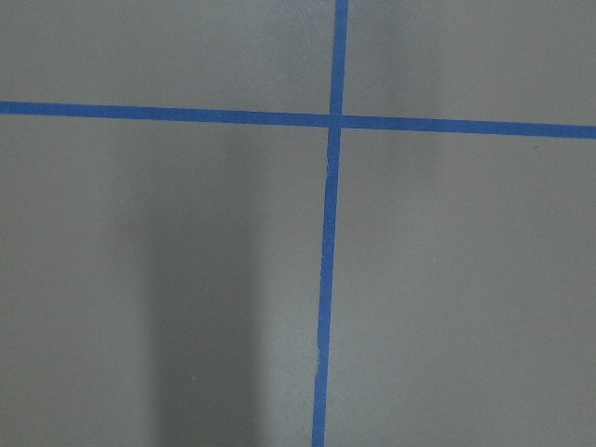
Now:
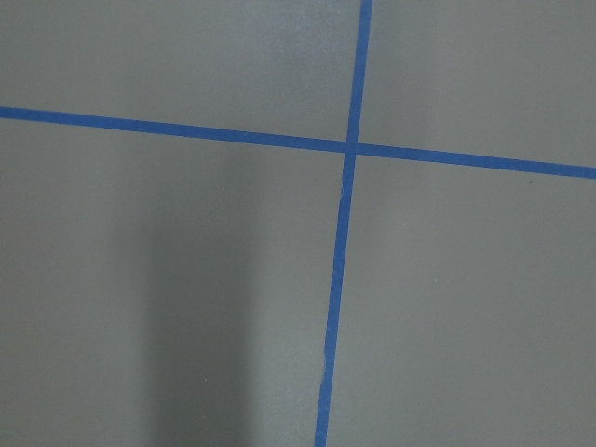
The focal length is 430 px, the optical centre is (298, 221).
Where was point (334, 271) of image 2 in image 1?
[324, 256]
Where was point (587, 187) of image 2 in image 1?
out of view
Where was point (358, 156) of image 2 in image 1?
[342, 130]
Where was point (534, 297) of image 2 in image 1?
[543, 273]
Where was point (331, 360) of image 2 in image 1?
[326, 351]
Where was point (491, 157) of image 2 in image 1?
[490, 122]
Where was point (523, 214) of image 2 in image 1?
[528, 183]
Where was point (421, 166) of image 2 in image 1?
[413, 136]
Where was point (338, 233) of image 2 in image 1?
[326, 215]
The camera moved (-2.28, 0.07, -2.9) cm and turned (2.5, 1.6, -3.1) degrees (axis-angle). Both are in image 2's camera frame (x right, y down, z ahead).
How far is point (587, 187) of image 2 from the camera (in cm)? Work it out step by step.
In image 1: out of view, so can't triangulate
Depth ≈ 38.3 cm
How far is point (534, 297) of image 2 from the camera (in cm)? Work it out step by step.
In image 1: (543, 273)
Lens distortion: small
Corrected for the turn = (543, 273) rotated by (-2.5, -1.6, 3.1) degrees = (525, 304)
Disparity in x = 525 - 534 = -9 px, too small to triangulate
Depth ≈ 38.3 cm
